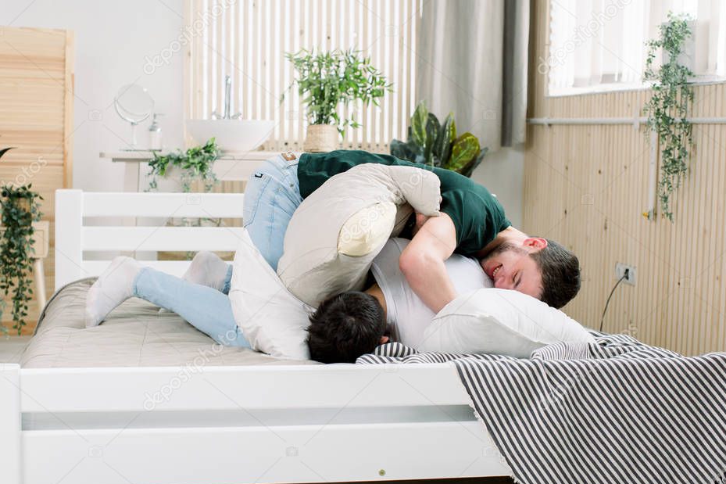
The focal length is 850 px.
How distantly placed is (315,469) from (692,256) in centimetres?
189

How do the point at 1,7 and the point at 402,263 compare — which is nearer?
the point at 402,263

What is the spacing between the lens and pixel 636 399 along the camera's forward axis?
1.51 metres

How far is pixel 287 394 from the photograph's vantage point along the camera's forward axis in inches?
57.4

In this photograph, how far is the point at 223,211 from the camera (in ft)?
10.0

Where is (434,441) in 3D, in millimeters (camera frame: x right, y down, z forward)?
(125, 350, 1490)

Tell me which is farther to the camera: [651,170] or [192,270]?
[651,170]

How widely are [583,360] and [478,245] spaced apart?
0.42 m

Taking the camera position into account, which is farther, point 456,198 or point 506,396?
point 456,198

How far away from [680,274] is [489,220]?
139 centimetres

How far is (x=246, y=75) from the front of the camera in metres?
4.35

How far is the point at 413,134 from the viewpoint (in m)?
4.02

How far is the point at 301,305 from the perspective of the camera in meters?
1.68

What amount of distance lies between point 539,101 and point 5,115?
2.50 m

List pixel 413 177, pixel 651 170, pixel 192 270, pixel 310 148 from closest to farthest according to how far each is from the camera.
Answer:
pixel 413 177
pixel 192 270
pixel 651 170
pixel 310 148

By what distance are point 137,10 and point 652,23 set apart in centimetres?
244

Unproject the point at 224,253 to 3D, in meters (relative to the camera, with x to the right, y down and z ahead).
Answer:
(-0.65, 0.06, 3.97)

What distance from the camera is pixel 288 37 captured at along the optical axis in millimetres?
4361

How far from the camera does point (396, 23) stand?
175 inches

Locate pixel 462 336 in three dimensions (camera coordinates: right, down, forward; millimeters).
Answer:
(184, 175, 1571)

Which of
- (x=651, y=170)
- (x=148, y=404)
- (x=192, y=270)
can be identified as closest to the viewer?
(x=148, y=404)

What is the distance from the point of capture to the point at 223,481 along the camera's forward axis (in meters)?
1.45

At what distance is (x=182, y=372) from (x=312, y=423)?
0.82 feet
